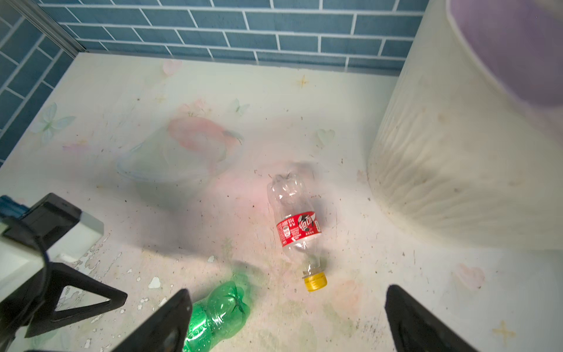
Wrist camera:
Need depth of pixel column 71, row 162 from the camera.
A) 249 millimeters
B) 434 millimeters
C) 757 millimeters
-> B
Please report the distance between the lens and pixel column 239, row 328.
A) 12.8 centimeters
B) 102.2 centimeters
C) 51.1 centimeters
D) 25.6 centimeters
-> D
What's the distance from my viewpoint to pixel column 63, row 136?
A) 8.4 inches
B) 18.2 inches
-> B
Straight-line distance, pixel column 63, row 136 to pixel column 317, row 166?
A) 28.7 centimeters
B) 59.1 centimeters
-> B
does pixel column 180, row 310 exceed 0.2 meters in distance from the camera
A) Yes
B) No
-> B
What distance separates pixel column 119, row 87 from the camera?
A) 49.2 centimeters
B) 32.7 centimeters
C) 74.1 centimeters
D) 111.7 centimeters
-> A
